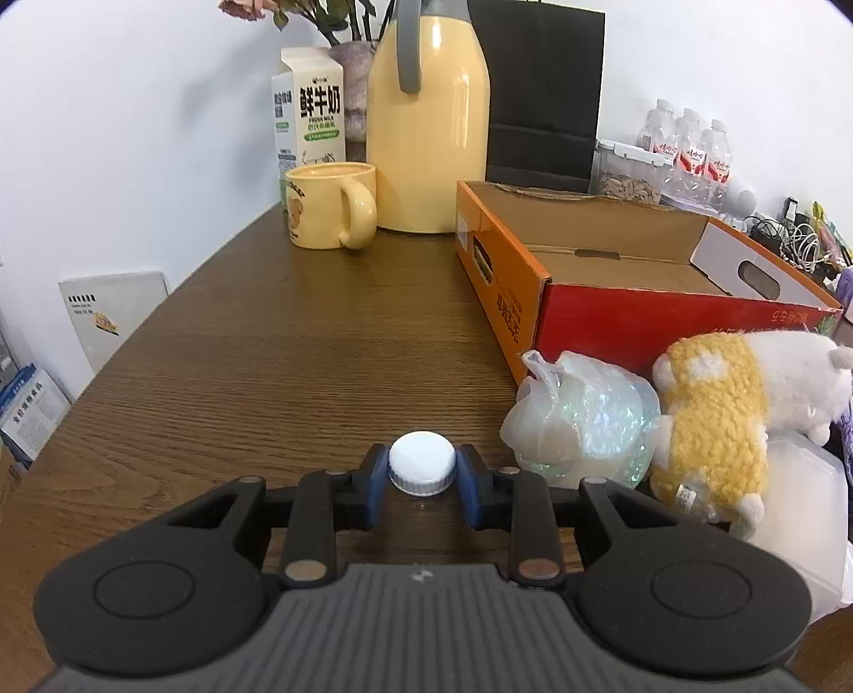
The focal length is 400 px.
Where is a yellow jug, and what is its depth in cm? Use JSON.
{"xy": [427, 82], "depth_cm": 32.4}
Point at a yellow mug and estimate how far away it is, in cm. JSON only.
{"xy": [330, 198], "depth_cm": 34.7}
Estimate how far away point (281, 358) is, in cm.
23.7
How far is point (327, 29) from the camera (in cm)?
38.3
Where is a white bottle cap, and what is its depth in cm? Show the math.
Pixel: (421, 458)
Edge pixels: (422, 430), (422, 496)
Size in pixels = 496 − 430 = 66 px
Physical size ≈ 2.5 cm
Distance from the camera = focal length × physical size ÷ size in pixels = 400 × 2.5 ÷ 66 = 15.2 cm
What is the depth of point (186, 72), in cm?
48.8
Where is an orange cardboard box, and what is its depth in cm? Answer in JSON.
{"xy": [543, 282], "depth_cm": 17.0}
